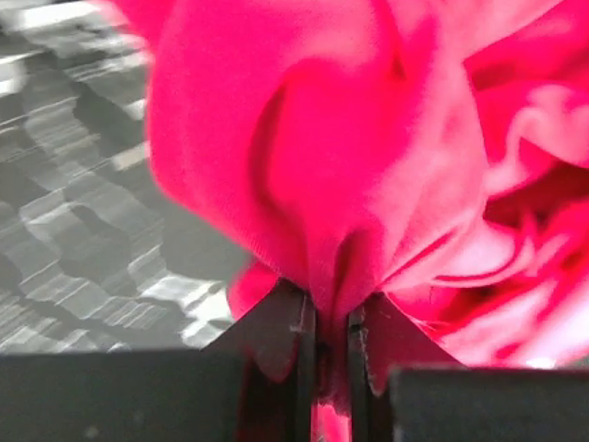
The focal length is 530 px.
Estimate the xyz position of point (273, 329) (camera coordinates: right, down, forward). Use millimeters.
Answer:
(-3, 18, 89)

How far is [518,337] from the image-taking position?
0.17 m

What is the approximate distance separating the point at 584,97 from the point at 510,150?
0.03m

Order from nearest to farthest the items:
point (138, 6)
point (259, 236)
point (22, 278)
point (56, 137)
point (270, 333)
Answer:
point (270, 333) → point (259, 236) → point (138, 6) → point (56, 137) → point (22, 278)

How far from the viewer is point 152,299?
0.21 meters

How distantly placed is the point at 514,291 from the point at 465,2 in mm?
87

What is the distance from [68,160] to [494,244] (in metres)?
0.14

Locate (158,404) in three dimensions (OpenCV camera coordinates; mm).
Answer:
(-9, 13, 39)

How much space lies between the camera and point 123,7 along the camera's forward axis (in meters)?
0.15

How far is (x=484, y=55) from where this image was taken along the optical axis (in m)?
0.15

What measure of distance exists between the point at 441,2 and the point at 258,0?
54 mm

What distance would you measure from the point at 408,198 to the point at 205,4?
0.07 m

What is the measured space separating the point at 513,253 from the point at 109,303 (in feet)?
0.50

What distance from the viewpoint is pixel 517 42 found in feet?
0.49

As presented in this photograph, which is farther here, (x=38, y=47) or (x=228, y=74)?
(x=38, y=47)

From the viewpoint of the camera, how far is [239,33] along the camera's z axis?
0.12 meters

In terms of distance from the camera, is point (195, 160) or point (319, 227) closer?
point (319, 227)

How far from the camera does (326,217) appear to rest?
0.10 meters

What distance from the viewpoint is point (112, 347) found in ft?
0.74

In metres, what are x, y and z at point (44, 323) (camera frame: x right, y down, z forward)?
(-0.097, 0.040, 0.218)

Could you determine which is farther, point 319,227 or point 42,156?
point 42,156

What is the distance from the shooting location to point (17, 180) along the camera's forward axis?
0.18 m

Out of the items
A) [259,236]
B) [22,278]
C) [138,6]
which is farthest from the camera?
[22,278]
